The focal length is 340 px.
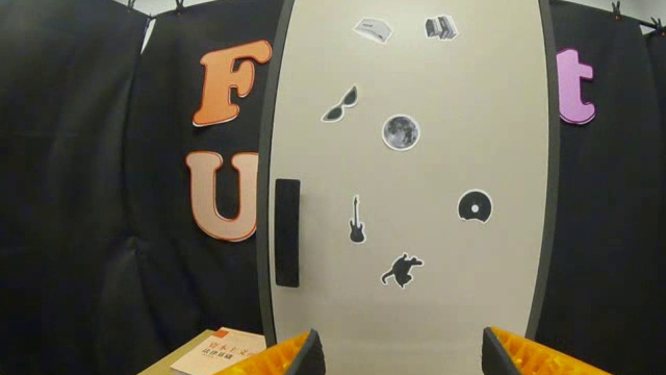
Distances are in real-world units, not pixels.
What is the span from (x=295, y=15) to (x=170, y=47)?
0.925 m

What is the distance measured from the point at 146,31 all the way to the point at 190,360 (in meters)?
1.322

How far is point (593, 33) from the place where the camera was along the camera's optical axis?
2.706ft

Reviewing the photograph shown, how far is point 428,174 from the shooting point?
0.378m

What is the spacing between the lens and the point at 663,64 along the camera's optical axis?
2.196ft

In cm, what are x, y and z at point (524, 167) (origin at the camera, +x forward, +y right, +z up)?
(35.4, 22.3, 2.9)

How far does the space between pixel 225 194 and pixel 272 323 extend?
654mm

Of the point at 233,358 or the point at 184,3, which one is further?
the point at 184,3

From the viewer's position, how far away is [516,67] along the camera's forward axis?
353mm

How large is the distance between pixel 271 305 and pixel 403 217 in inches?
8.52

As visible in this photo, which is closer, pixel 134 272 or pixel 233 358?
pixel 233 358

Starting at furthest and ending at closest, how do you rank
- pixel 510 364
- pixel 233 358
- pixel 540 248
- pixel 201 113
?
1. pixel 201 113
2. pixel 233 358
3. pixel 540 248
4. pixel 510 364

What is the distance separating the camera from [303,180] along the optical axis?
15.92 inches

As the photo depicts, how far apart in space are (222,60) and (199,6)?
0.361 m

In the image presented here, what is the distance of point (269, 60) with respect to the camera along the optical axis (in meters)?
0.976

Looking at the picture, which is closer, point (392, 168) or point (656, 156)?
point (392, 168)

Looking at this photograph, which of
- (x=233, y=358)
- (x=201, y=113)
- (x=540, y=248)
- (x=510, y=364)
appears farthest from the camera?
(x=201, y=113)

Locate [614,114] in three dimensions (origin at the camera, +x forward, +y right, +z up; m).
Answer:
(0.817, 0.907, 0.293)

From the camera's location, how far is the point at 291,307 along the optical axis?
41.2cm

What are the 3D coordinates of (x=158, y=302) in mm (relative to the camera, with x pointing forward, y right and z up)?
(1044, -644, -452)

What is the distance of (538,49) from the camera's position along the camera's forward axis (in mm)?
346

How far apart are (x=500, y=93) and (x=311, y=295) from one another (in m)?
0.367

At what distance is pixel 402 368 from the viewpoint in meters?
0.393
